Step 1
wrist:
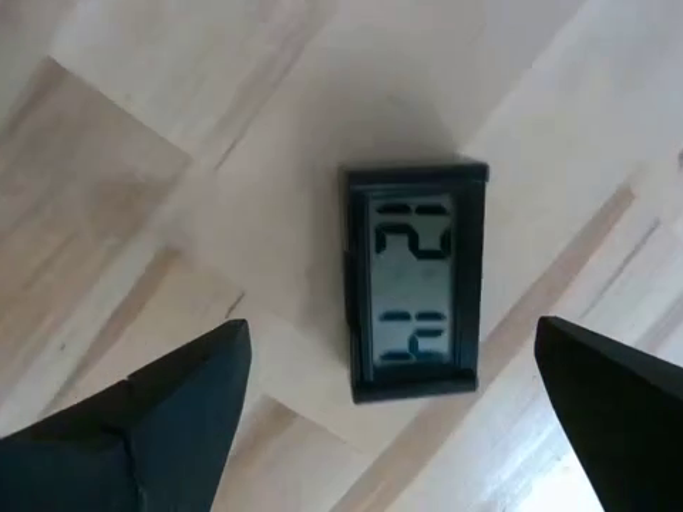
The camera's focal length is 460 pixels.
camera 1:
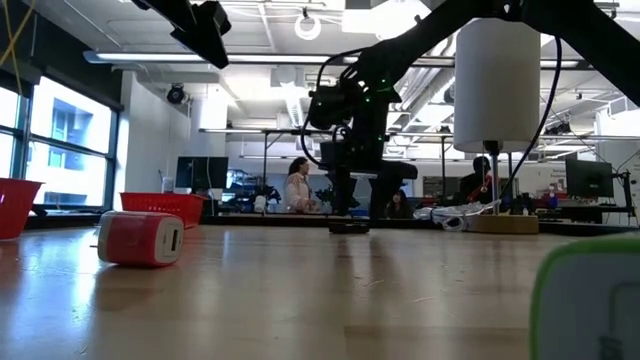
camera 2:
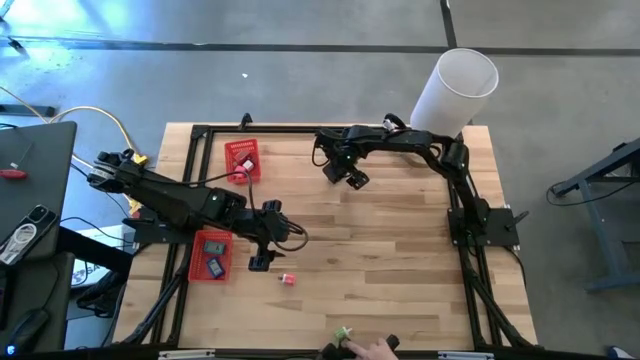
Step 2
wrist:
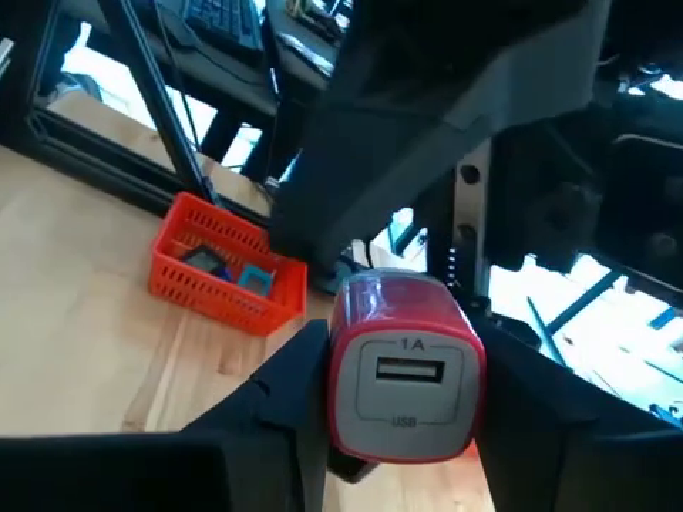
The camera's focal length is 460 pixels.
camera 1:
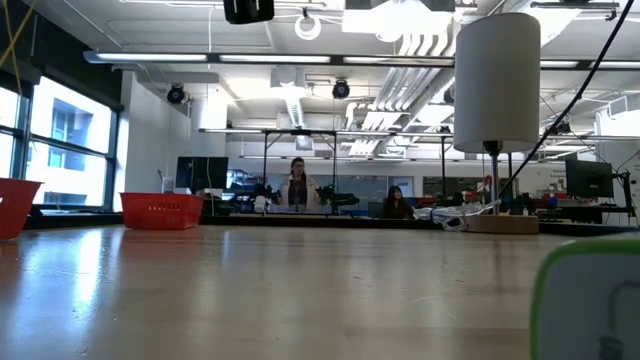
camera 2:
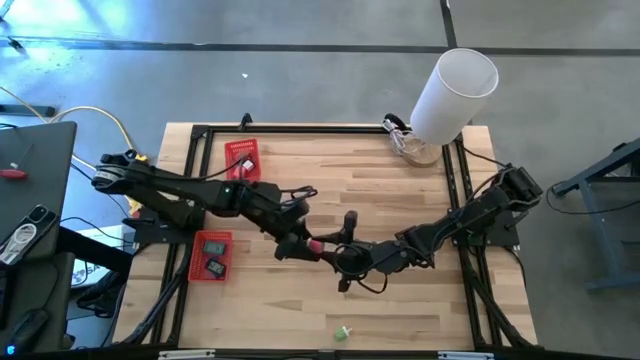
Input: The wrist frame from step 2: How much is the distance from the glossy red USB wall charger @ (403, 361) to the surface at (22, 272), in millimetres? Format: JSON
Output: {"answer_mm": 408}
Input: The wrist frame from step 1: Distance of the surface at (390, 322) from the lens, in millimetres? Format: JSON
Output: {"answer_mm": 117}
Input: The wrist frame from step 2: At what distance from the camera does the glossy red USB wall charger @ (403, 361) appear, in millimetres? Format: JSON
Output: {"answer_mm": 81}
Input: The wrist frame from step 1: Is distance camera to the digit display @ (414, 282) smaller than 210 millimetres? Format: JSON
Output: {"answer": true}
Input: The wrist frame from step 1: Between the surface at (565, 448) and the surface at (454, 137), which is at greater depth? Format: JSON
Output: {"answer": "surface at (565, 448)"}
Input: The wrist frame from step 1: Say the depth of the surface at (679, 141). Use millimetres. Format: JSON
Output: {"answer_mm": 126}
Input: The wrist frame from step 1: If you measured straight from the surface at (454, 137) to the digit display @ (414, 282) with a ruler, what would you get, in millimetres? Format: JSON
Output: {"answer_mm": 39}
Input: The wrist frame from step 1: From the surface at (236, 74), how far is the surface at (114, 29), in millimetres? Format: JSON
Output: {"answer_mm": 27}
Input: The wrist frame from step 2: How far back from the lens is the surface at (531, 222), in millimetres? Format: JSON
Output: {"answer_mm": 149}
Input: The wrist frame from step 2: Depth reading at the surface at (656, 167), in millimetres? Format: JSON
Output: {"answer_mm": 131}
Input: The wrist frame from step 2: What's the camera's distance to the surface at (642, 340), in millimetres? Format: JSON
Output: {"answer_mm": 4018}
